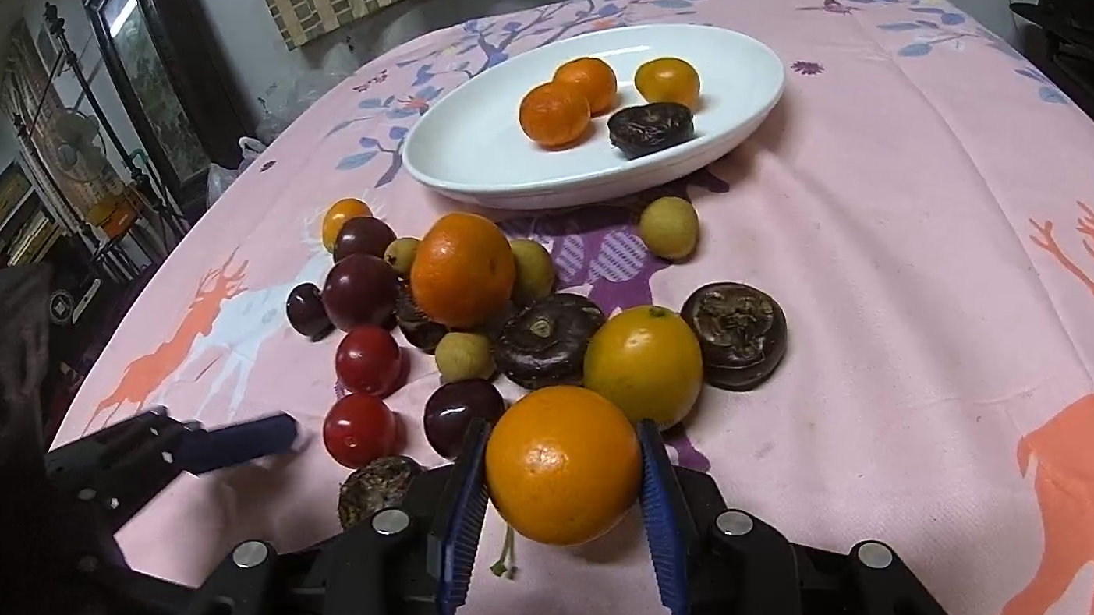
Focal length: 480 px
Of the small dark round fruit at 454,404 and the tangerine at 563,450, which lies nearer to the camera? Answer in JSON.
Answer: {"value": "tangerine"}
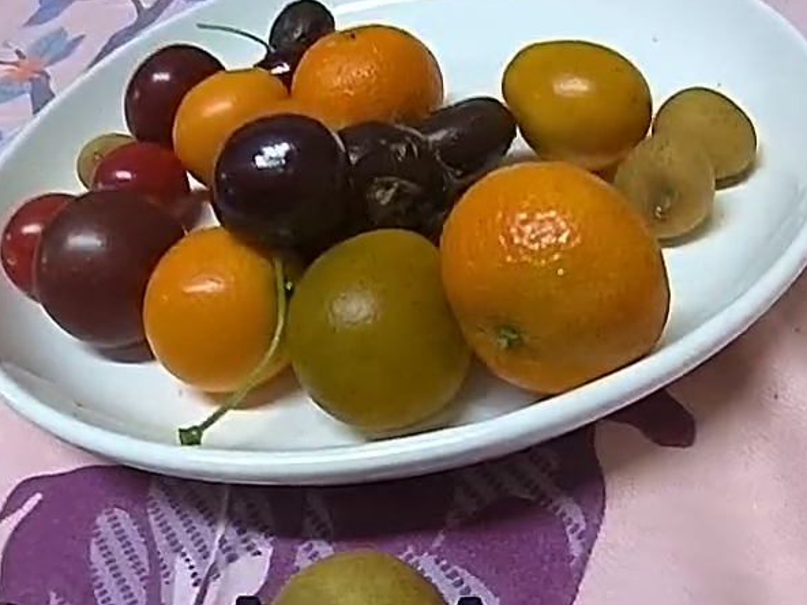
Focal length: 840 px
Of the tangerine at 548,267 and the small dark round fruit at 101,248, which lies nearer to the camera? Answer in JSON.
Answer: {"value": "tangerine"}
